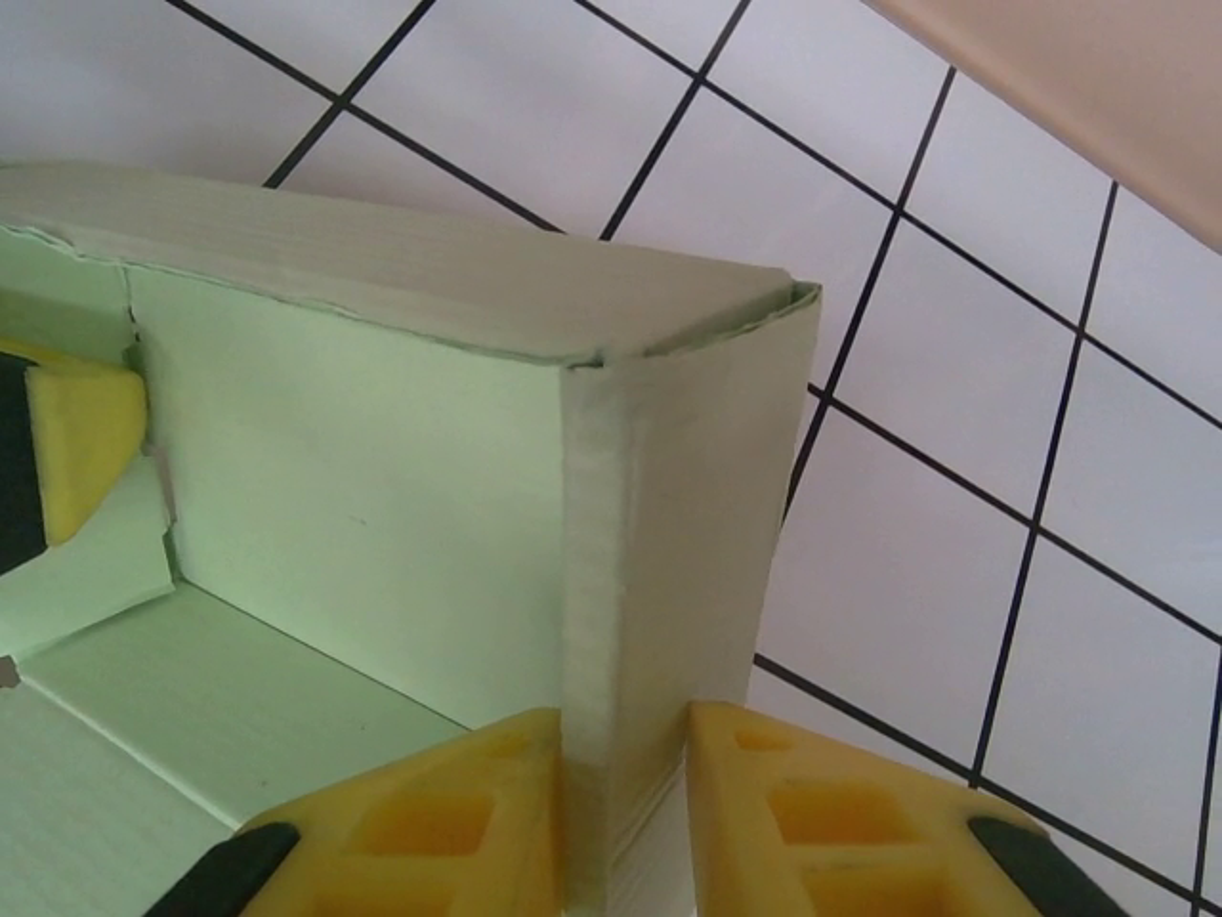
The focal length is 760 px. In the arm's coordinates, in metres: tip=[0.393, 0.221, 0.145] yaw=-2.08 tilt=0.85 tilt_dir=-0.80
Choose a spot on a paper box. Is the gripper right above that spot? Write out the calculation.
Paper box: at (344, 516)
Going straight down, the gripper lands at: (627, 745)
Offset right in the image ≈ -0.039 m
Offset up in the image ≈ 0.043 m
Image right, in the arm's axes = (cos(yaw), sin(yaw)) = (cos(-2.08), sin(-2.08)) = (-0.487, -0.873)
Image up, in the arm's axes = (-sin(yaw), cos(yaw)) = (0.873, -0.487)
Move = offset right * image right + offset up * image up = -0.039 * (-0.487, -0.873) + 0.043 * (0.873, -0.487) = (0.057, 0.013) m
Goal = tip + move = (0.393, 0.221) + (0.057, 0.013) = (0.450, 0.234) m
Length of the move = sqrt(0.057^2 + 0.013^2) = 0.058 m
Lined up (within 0.02 m)? 0.058 >= 0.02, so no
